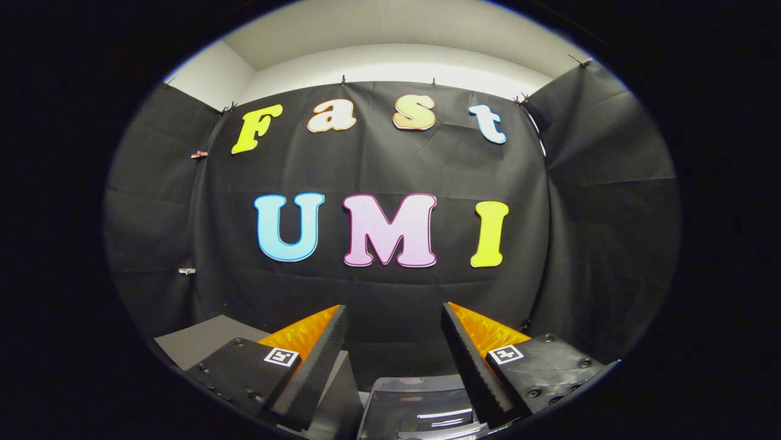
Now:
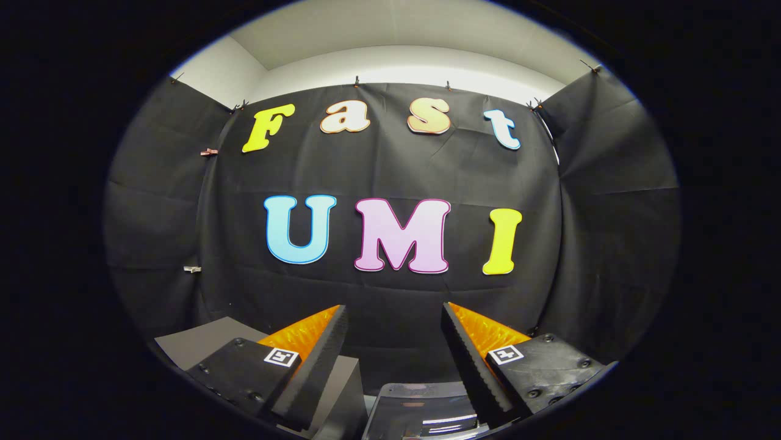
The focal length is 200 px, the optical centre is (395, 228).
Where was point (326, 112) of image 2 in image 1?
[313, 111]
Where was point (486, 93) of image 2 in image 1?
[472, 89]
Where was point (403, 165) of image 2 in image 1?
[389, 162]
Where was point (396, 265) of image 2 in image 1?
[385, 259]
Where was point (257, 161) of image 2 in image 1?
[247, 162]
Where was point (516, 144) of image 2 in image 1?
[502, 138]
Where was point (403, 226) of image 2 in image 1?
[390, 221]
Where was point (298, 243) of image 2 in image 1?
[288, 241]
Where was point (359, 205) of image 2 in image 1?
[346, 202]
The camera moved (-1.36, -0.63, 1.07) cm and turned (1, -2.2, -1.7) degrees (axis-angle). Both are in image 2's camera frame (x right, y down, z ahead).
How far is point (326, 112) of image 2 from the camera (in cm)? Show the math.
In image 1: (313, 111)
Lens distortion: too large to triangulate
Depth by eye ≈ 57.0 cm
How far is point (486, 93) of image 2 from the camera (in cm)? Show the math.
In image 1: (472, 89)
Lens distortion: too large to triangulate
Depth by eye ≈ 57.4 cm
